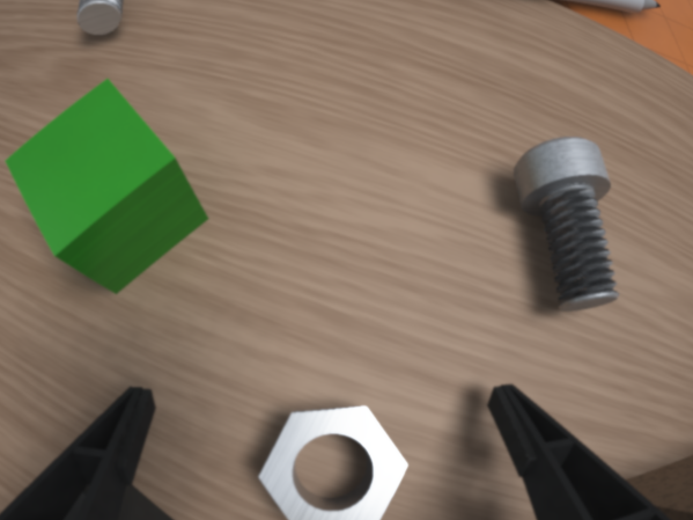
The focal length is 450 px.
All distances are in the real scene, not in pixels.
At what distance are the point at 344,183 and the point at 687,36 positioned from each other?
24.4 cm

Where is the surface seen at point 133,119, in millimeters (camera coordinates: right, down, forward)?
(-55, -37, 105)

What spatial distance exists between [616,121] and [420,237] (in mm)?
109

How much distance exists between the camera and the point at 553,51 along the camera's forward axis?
0.572ft

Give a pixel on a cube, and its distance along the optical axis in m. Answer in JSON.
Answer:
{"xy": [105, 189], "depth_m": 0.099}

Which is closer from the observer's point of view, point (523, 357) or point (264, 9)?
point (523, 357)

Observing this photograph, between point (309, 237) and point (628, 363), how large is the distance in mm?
118

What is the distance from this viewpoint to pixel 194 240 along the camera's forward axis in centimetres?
13.7

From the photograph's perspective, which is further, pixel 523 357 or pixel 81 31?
pixel 81 31

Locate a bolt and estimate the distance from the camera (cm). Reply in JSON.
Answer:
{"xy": [570, 217], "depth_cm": 12.4}

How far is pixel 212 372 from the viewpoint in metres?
0.125

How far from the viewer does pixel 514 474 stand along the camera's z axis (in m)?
0.121

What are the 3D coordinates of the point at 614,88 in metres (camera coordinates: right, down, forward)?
(0.124, -0.076, 0.171)

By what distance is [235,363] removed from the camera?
0.126 metres

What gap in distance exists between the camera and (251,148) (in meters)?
0.148

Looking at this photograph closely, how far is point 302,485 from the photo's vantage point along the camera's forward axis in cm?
11.6

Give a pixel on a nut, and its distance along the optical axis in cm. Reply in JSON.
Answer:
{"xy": [346, 506], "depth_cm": 10.3}

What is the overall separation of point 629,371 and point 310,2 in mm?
190

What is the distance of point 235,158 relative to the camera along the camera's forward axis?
147 millimetres
